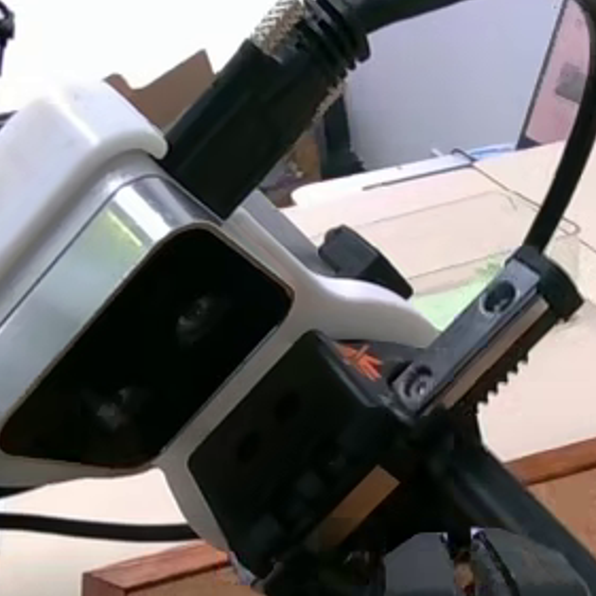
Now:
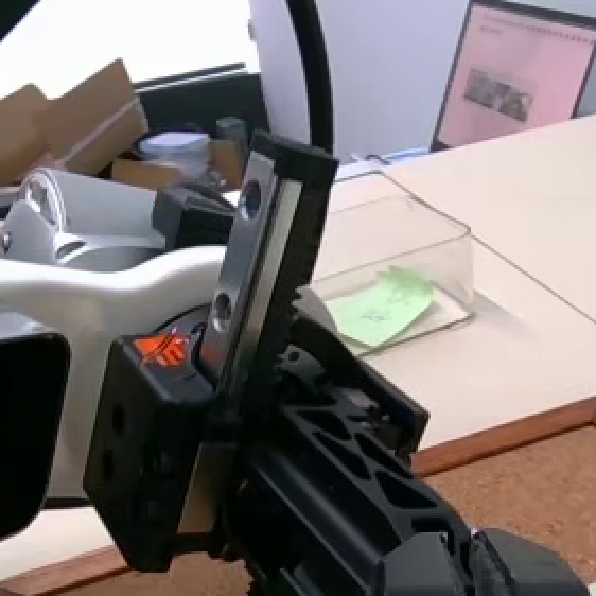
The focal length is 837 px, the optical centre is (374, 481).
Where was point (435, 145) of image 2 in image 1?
[523, 141]
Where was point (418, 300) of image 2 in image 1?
hidden
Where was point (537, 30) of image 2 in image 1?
out of view
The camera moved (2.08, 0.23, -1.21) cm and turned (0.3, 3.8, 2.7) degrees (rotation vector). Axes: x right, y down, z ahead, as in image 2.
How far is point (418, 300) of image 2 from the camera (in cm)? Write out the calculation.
Same point in image 1: hidden, so can't triangulate
Estimated depth ≈ 52.3 cm
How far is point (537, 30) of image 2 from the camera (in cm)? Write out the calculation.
Same point in image 1: out of view, so can't triangulate
Estimated depth ≈ 95.0 cm
